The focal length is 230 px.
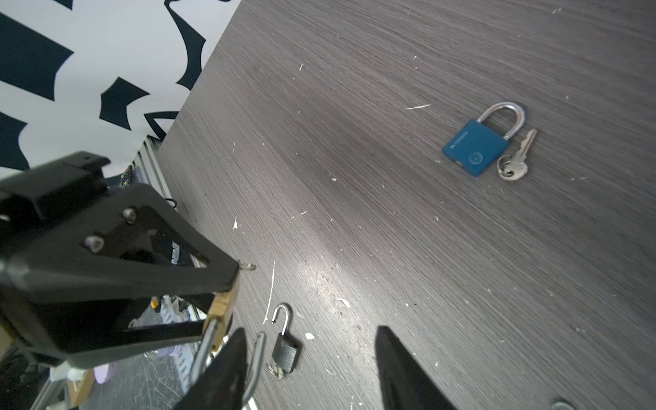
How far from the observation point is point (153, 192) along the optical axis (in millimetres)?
136

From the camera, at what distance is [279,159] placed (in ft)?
1.11

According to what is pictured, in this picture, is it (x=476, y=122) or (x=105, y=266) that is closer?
(x=105, y=266)

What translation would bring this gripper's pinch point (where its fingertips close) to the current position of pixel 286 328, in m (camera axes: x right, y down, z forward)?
(-0.033, 0.093, 0.194)

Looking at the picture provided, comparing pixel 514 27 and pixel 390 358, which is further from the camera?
pixel 514 27

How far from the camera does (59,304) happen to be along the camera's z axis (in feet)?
0.36

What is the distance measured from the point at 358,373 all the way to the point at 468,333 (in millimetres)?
112

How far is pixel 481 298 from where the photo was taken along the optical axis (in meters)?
0.20

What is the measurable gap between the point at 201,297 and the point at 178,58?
1.842 ft

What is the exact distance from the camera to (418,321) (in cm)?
21.7

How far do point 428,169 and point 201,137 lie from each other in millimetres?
413

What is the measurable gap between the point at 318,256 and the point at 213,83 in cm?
39.5

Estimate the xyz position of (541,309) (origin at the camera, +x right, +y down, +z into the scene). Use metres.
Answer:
(0.176, 0.074, 0.176)

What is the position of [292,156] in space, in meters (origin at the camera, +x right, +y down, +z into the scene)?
(-0.030, -0.067, 0.325)

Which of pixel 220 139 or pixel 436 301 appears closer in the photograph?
pixel 436 301

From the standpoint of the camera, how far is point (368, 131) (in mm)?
272

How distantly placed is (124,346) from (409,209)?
0.24 meters

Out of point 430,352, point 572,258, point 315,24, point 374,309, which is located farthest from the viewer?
point 315,24

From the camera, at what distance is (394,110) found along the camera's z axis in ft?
0.85

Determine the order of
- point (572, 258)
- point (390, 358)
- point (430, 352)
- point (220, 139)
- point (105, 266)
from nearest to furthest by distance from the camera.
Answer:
point (390, 358) → point (105, 266) → point (572, 258) → point (430, 352) → point (220, 139)

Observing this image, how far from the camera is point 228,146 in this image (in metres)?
0.40

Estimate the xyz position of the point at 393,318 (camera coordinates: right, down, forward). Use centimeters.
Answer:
(7.9, 10.4, 22.8)

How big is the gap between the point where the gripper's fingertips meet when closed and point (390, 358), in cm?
3.4

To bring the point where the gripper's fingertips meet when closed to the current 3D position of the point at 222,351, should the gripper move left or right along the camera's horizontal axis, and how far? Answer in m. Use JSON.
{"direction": "left", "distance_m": 0.031}

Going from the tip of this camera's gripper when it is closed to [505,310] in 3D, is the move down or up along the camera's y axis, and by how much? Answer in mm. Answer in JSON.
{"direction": "down", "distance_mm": 28}

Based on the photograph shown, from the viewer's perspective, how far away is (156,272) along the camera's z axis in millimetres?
107

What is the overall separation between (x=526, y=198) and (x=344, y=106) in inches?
8.13
